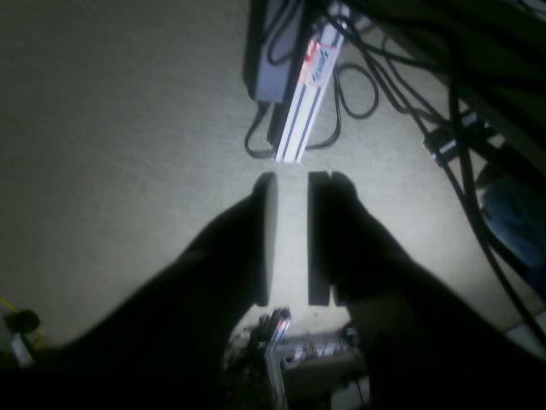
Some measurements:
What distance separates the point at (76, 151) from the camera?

That's 66.0 centimetres.

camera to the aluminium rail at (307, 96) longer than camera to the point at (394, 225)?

No

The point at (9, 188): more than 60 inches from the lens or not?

No

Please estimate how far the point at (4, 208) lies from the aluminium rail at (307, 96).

I'd say 70.8 centimetres.

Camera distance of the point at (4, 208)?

Looks like 73.4 centimetres.

